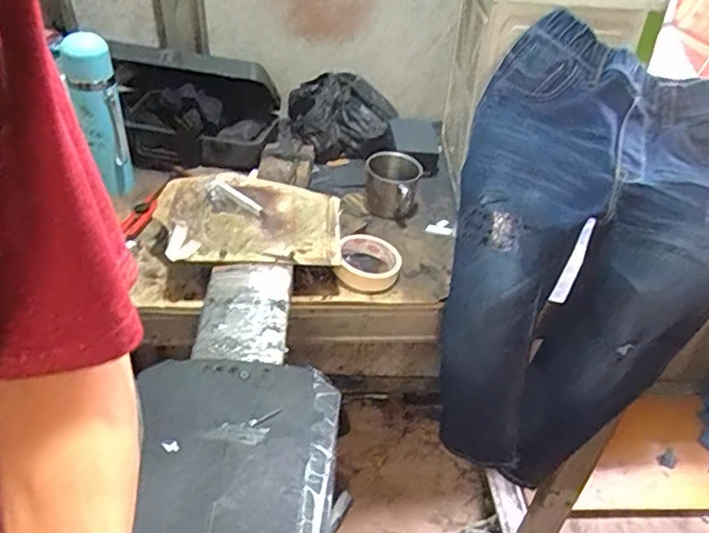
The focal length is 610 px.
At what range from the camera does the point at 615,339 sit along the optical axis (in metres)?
0.777

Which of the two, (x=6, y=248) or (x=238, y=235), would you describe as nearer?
(x=6, y=248)

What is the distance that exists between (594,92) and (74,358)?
64.2cm

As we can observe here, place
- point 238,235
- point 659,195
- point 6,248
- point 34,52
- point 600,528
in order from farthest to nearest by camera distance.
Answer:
point 600,528 → point 238,235 → point 659,195 → point 6,248 → point 34,52

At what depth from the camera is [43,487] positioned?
340 millimetres

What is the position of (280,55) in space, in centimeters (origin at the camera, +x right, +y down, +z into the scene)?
(-14.6, -41.6, 119.9)

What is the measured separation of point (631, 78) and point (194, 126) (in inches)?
25.09

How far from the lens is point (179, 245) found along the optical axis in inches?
30.22

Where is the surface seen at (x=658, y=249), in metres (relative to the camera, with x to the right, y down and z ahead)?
(0.352, -0.019, 0.694)

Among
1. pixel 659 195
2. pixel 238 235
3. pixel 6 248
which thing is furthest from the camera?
pixel 238 235

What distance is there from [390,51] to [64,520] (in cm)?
111.5

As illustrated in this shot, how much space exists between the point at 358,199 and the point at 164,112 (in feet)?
1.109

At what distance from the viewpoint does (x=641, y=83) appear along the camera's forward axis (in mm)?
716

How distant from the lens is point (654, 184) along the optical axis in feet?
2.259

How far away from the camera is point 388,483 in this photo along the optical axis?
4.981ft

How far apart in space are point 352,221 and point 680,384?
1349mm

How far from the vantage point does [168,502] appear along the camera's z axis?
505 millimetres

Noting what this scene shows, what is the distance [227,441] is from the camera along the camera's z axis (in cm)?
55.3

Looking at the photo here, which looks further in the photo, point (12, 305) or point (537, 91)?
point (537, 91)

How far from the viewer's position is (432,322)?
0.835 meters

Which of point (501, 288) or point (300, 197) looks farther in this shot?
point (300, 197)

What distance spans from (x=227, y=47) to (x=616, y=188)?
81.1 cm

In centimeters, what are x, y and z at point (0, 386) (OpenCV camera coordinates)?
(-20.8, 7.1, 36.2)
